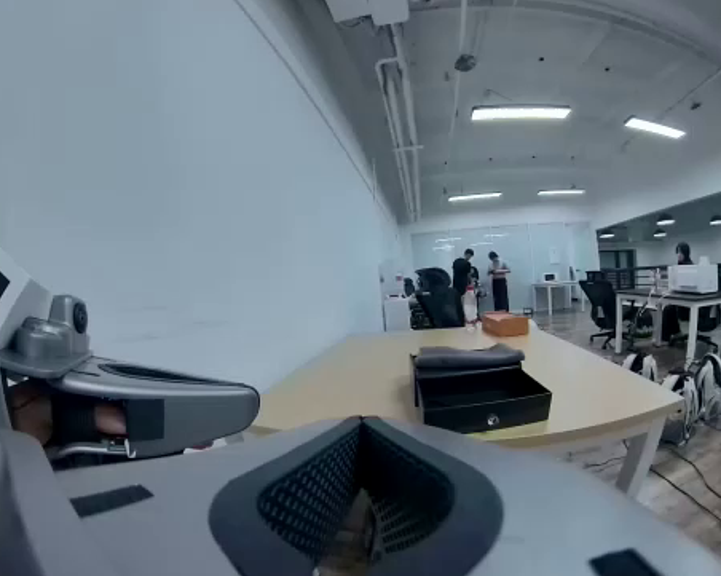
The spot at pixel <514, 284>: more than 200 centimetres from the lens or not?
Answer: Yes.
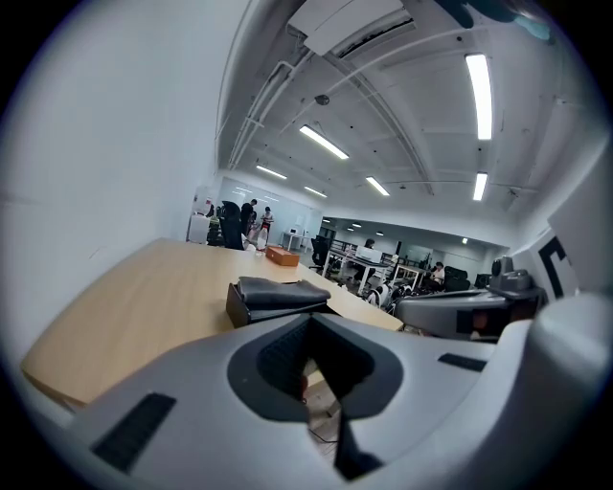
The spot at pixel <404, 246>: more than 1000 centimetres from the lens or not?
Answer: No.
